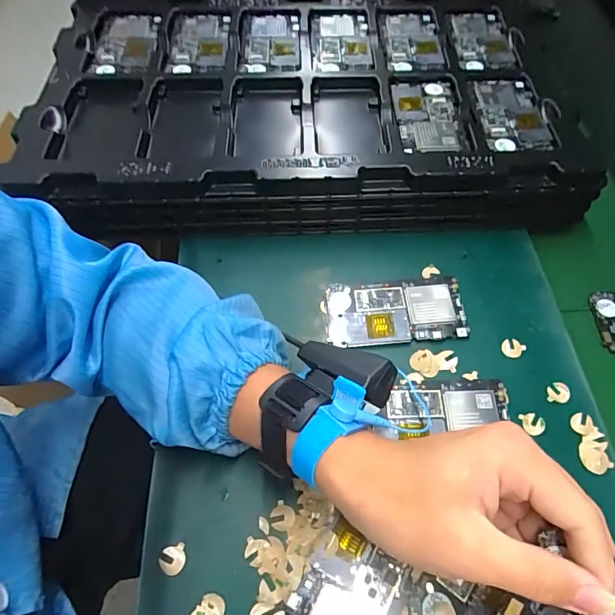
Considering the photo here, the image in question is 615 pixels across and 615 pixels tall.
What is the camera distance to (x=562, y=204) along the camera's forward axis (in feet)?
1.390

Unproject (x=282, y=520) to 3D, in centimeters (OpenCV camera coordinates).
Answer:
(-1.7, 15.3, 30.5)

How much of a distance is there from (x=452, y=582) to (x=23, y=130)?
0.539 m

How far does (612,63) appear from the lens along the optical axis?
74.1 cm

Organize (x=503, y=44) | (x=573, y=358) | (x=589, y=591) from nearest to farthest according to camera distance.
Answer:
(x=589, y=591) → (x=573, y=358) → (x=503, y=44)

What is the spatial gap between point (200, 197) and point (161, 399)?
0.199m

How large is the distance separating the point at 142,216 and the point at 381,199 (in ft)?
0.752

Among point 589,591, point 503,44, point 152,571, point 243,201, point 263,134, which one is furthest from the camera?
point 503,44

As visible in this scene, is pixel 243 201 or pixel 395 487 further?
pixel 243 201

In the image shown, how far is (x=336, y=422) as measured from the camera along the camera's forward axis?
250mm

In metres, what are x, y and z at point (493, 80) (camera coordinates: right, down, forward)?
(0.211, -0.255, 0.490)

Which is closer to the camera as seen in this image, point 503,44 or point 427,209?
point 427,209

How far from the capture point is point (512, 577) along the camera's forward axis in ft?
0.591

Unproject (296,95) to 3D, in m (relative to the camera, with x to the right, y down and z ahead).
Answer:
(-0.010, -0.233, 0.498)

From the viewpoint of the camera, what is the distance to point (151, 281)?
341mm

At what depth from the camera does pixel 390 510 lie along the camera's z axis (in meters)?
0.210

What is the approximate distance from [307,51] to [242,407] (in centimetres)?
45.1

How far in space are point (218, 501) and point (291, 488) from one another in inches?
2.14

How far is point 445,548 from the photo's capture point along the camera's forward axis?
19.2 cm

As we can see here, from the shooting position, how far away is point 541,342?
0.375m

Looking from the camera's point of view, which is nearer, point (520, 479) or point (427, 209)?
point (520, 479)

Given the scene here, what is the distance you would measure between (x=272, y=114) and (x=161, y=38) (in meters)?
0.181

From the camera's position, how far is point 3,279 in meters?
0.289
